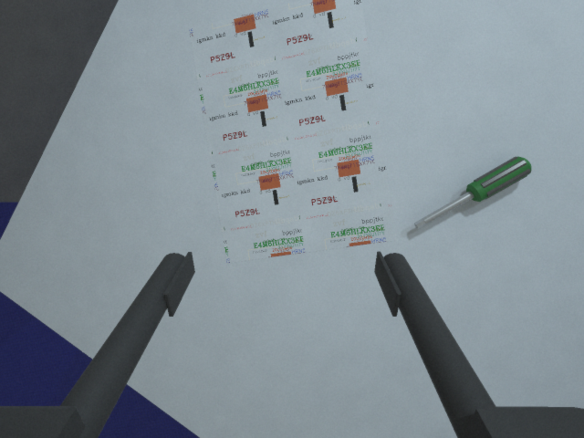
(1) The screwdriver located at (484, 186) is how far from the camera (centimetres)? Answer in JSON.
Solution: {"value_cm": 31.8}
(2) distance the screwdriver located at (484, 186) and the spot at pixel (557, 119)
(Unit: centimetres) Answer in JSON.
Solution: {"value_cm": 11.2}
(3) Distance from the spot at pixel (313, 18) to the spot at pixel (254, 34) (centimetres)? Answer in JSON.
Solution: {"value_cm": 7.3}
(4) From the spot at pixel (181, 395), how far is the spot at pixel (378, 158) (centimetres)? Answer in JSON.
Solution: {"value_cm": 39.7}
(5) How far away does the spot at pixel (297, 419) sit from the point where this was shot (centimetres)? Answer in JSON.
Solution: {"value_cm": 38.3}
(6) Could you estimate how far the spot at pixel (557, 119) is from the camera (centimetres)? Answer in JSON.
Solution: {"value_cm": 32.7}
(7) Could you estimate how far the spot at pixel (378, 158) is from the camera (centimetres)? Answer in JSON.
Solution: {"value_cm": 35.4}
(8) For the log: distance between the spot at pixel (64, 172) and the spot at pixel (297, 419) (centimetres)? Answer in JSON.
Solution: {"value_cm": 44.8}
